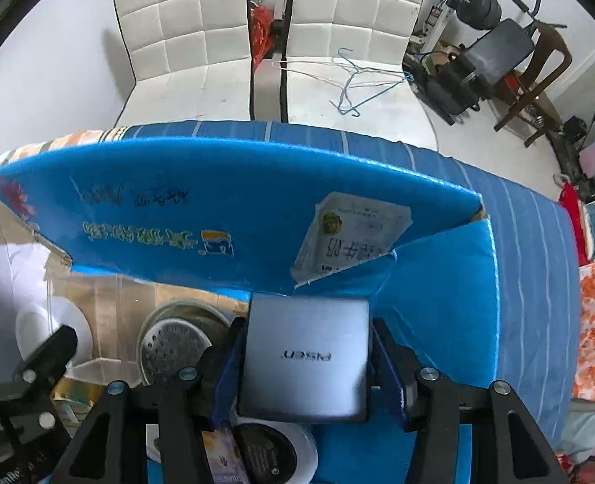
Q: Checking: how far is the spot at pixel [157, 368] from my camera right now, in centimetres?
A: 10.6 centimetres
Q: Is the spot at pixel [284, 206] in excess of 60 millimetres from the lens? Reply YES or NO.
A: YES
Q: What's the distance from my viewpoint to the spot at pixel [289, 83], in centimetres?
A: 62.0 centimetres
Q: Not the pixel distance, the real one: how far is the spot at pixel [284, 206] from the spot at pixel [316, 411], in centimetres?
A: 8.1 centimetres
